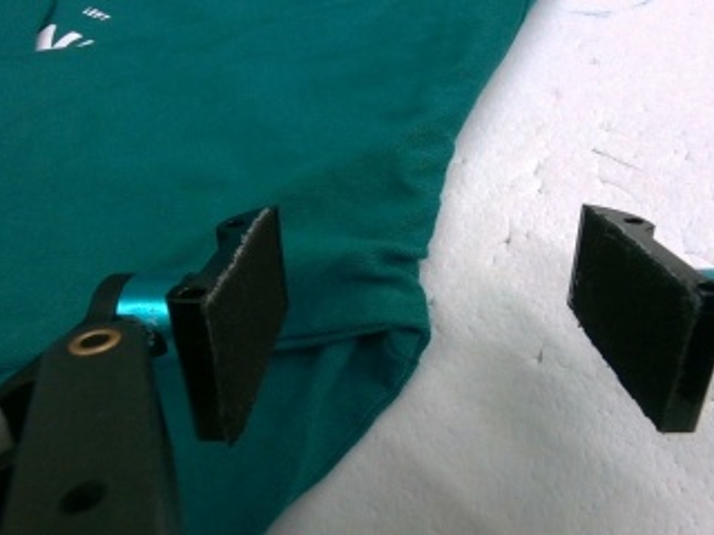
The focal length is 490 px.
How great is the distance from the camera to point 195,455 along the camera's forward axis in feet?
0.29

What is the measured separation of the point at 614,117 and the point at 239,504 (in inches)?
6.03

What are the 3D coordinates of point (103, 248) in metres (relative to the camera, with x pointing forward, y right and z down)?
(0.126, -0.064, -0.005)

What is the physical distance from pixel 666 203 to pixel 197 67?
0.523 feet

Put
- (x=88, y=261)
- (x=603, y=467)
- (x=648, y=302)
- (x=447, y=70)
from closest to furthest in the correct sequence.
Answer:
(x=648, y=302), (x=603, y=467), (x=88, y=261), (x=447, y=70)

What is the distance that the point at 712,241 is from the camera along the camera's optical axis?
123mm

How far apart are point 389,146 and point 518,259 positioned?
0.05m

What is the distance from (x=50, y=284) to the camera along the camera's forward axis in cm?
11.8

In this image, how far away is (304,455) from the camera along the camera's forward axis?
10.7cm

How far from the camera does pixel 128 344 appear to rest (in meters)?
0.07

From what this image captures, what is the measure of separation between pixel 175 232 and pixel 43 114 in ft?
0.29

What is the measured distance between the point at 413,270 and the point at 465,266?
0.055ft

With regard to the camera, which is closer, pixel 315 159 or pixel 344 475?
pixel 344 475

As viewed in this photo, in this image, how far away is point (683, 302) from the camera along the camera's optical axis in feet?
0.20

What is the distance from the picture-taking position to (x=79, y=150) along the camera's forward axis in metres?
0.16

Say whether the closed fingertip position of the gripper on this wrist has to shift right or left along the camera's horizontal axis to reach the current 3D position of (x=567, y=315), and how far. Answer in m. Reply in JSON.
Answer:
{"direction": "right", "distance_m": 0.036}

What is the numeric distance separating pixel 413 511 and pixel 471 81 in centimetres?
12.7

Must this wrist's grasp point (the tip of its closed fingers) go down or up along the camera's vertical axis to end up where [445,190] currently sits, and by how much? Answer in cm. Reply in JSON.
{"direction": "up", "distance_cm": 3.1}

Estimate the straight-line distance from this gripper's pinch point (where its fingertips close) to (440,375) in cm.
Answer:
1.8

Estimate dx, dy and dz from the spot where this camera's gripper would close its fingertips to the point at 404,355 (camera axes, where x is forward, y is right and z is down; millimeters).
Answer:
(2, -5, 12)

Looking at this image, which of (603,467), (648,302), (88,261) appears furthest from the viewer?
(88,261)

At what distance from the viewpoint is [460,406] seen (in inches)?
4.32

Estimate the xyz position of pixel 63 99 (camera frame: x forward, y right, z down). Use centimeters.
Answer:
(17.4, -10.2, -5.9)

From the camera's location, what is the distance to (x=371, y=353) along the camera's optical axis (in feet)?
0.31

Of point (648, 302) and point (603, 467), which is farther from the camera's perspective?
point (603, 467)

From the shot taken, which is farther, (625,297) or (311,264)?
(311,264)

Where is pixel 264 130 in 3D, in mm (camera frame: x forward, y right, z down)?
(152, -28, -43)
